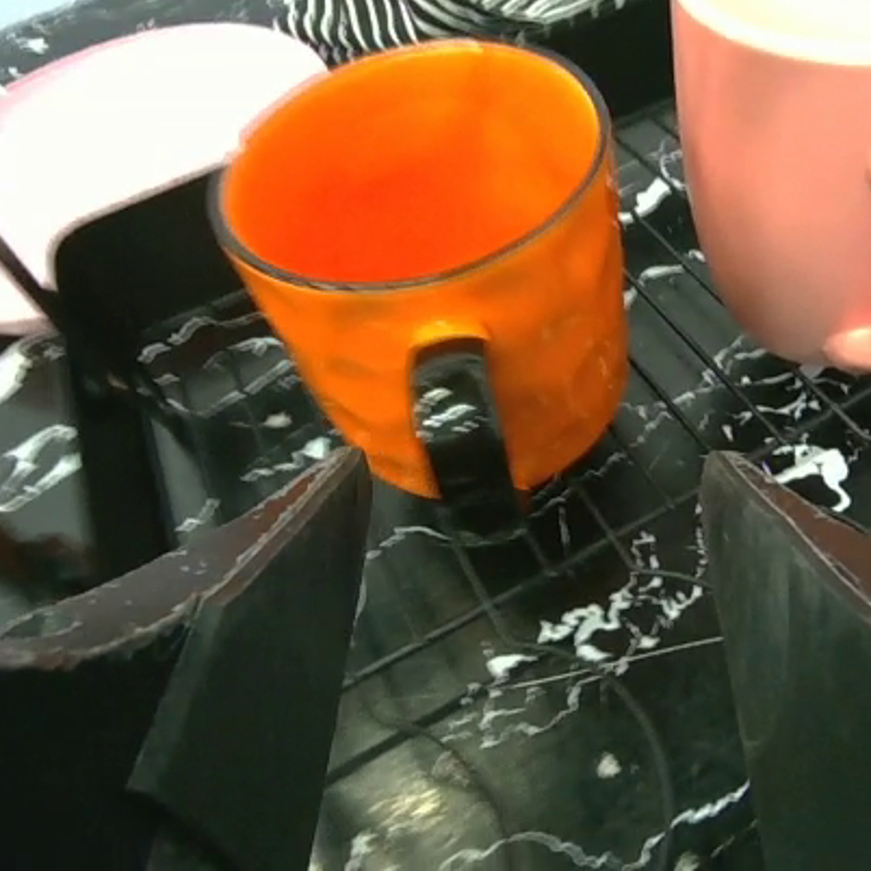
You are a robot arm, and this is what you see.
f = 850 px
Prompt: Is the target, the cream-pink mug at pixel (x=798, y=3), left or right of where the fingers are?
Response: Right.

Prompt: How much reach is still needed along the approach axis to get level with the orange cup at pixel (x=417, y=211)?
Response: ~9.4 cm.

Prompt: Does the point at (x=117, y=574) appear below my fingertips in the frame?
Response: Yes.

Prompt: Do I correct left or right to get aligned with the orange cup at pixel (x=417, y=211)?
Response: Left.

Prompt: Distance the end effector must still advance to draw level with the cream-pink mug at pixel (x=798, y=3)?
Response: ~9.5 cm.

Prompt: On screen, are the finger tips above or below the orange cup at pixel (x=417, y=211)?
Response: Below.

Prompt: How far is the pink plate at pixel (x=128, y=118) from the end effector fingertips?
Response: ~36.3 cm.

